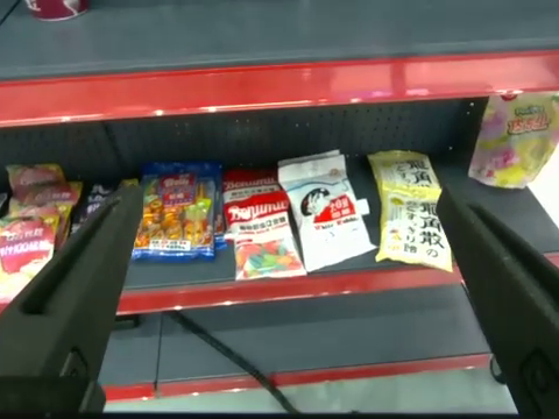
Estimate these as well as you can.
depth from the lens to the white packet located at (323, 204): 73 centimeters
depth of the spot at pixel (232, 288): 67 centimeters
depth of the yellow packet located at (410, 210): 76 centimeters
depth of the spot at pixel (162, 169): 80 centimeters
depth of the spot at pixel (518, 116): 76 centimeters
